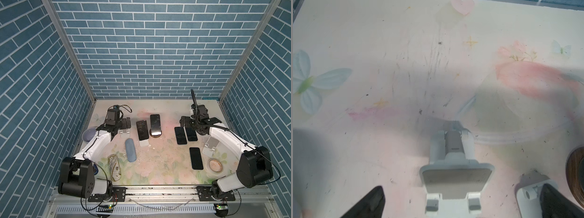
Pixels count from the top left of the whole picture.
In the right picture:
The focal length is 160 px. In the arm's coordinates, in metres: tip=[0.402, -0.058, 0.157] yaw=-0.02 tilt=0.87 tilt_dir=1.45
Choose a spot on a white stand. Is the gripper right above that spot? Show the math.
White stand: pixel (456, 178)
Spot straight below the gripper: (452, 184)
Error right in the picture: about 0.004 m
Error up in the picture: about 0.005 m
Picture right, in the arm's axes = (cos(yaw), sin(yaw)) = (cos(-0.02), sin(-0.02)) = (1.000, -0.020)
Picture up, in the arm's axes = (-sin(yaw), cos(yaw)) = (0.020, 1.000)
Move = error right * picture right + error up * picture up = 0.004 * (1.000, -0.020) + 0.005 * (0.020, 1.000) = (0.004, 0.005) m
New position = tip + move = (0.402, -0.058) + (0.004, 0.005) = (0.406, -0.053) m
Length of the move = sqrt(0.004^2 + 0.005^2) = 0.006 m
Lined up (within 0.02 m)? 0.006 < 0.02, so yes
